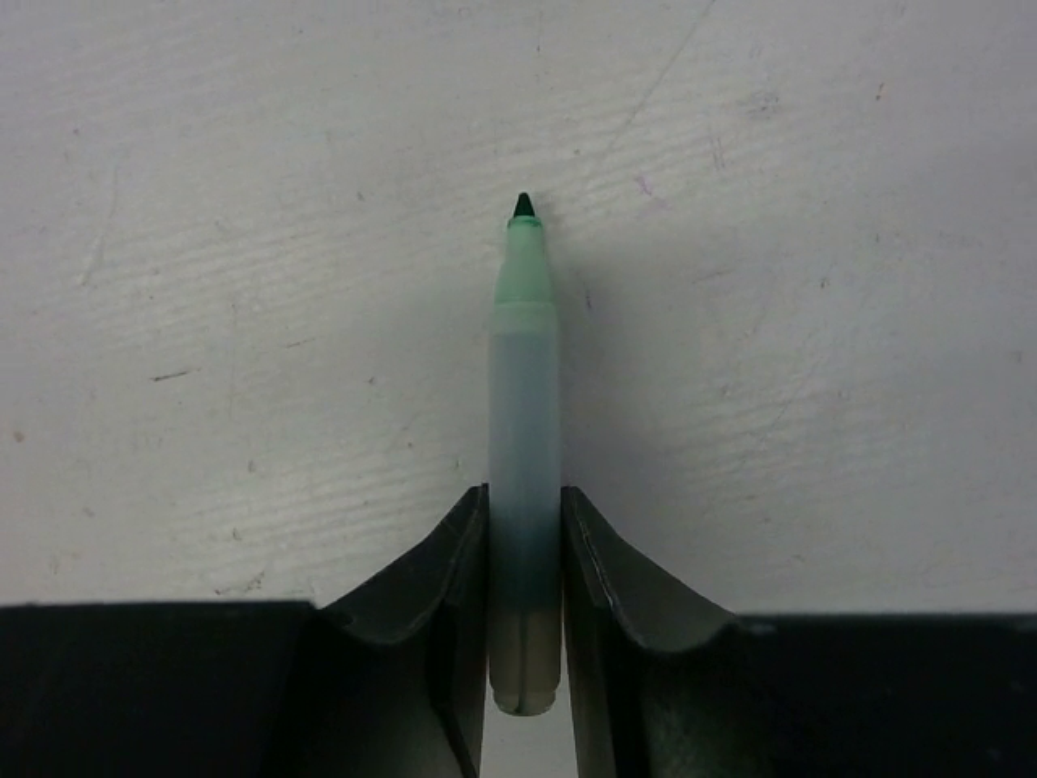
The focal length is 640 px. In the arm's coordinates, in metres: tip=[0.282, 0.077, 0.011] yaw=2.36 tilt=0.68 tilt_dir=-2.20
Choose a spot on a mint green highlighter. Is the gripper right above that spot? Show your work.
Mint green highlighter: pixel (524, 636)
Spot straight below the gripper: (525, 475)
Offset right in the image ≈ 0.005 m
Offset up in the image ≈ -0.021 m
Image right, in the arm's axes = (cos(yaw), sin(yaw)) = (cos(2.36), sin(2.36)) = (-0.710, 0.704)
Image up, in the arm's axes = (-sin(yaw), cos(yaw)) = (-0.704, -0.710)
Move = offset right × image right + offset up × image up = 0.005 × (-0.710, 0.704) + (-0.021) × (-0.704, -0.710) = (0.011, 0.018) m
New position = tip + move = (0.282, 0.077) + (0.011, 0.018) = (0.293, 0.095) m
Length of the move = √(0.011² + 0.018²) = 0.021 m
Lined up (within 0.02 m)? 0.021 ≥ 0.02, so no
